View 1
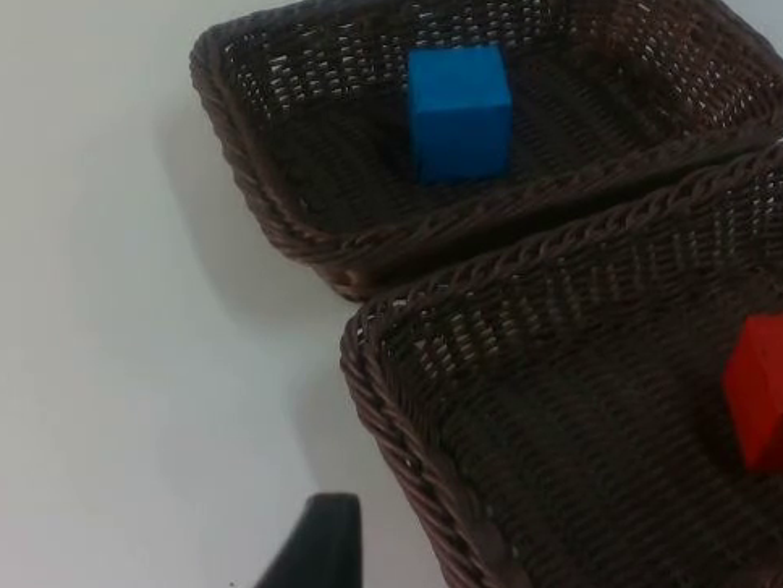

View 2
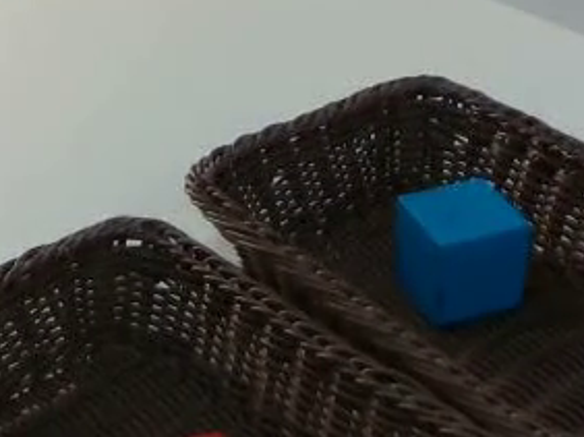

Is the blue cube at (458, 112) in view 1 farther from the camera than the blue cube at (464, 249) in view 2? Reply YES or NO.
NO
